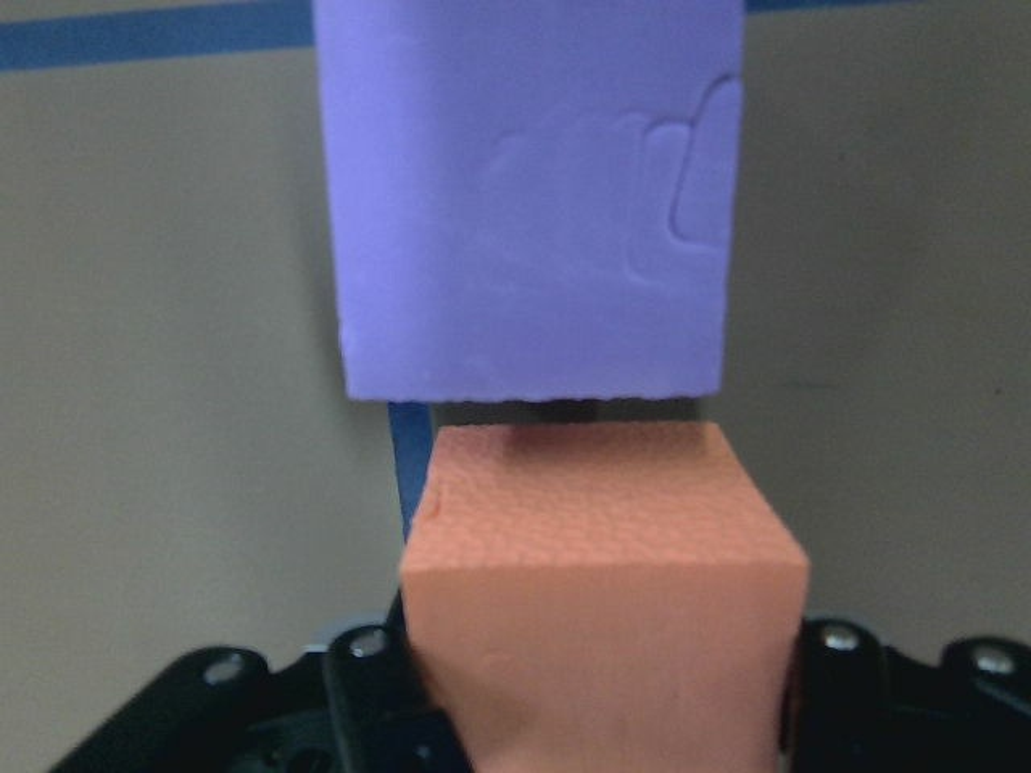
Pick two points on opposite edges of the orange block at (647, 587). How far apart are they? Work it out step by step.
True span ≈ 5.7 cm
Endpoints: (401, 587), (806, 587)
Span in the image = 806 - 401 = 405 px
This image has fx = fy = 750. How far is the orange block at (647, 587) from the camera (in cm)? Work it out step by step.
Distance = focal length · true span / span in the image = 750 · 5.7 / 405 = 10.6 cm
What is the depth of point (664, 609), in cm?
10.8
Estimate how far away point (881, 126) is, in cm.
15.8
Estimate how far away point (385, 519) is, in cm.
19.0
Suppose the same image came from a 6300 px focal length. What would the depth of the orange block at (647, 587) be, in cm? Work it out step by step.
Distance = focal length · true span / span in the image = 6300 · 5.7 / 405 = 88.7 cm
